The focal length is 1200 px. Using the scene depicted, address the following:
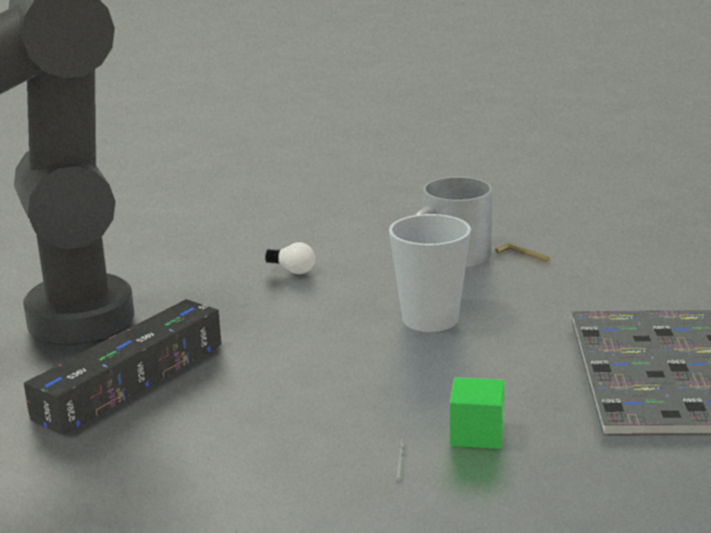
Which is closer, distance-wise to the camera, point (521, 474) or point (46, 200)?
point (521, 474)

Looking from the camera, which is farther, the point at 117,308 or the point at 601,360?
the point at 117,308

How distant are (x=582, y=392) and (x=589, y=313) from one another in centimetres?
14.2

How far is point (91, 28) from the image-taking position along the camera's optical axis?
1107 mm

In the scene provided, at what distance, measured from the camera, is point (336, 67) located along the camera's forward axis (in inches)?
85.85

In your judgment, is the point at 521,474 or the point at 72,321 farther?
the point at 72,321

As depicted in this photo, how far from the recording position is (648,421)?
102.6 cm

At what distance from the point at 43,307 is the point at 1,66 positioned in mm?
255

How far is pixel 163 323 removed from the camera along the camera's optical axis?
116.1 centimetres

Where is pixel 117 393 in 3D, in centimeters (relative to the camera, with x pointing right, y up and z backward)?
(-21.7, -11.6, -109.8)

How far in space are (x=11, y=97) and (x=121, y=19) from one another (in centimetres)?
60.0

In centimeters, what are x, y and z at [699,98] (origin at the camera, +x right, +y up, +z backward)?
(55.4, 27.1, -193.6)

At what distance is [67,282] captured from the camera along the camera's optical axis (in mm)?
1206

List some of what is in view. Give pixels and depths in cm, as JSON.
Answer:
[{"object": "cube", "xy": [476, 413], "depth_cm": 100.2}, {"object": "hex key", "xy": [522, 250], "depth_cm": 138.7}]

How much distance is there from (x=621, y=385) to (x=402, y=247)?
0.819 feet

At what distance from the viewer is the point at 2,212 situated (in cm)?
156.0

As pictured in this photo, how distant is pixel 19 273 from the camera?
4.531 feet

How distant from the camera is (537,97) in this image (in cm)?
196.9
